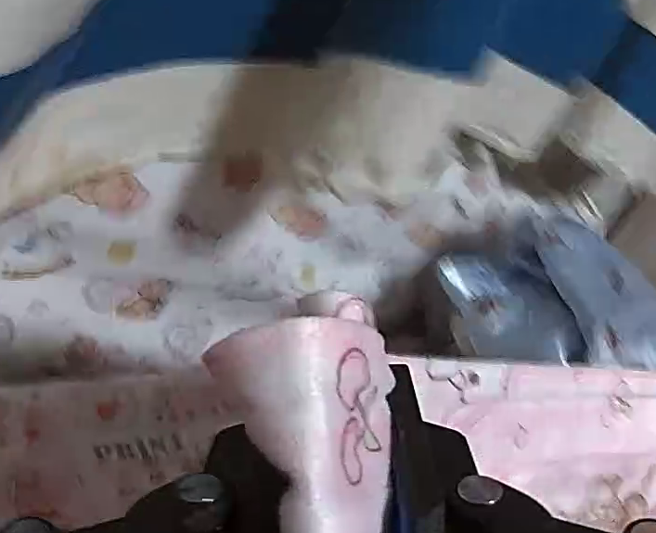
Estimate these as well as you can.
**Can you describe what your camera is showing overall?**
My dark gripper is holding a folded or rolled pink item with a looping line drawing on it. Around it are pink and white materials with cartoon-like prints, and a shiny bluish-grey item sits off to the right. Plain cream and blue areas fill the background, and the picture is a little blurry.

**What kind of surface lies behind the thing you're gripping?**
It is a soft-looking spread of printed fabric, with plain cloth further back.

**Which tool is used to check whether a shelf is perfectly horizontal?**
A spirit level

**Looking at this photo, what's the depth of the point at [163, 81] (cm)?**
22.1 cm

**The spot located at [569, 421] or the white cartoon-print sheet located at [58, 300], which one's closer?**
the spot located at [569, 421]

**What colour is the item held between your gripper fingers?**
Light pink

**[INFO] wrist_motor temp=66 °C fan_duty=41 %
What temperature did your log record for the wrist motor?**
The log recorded a wrist motor temperature of 66 °C.

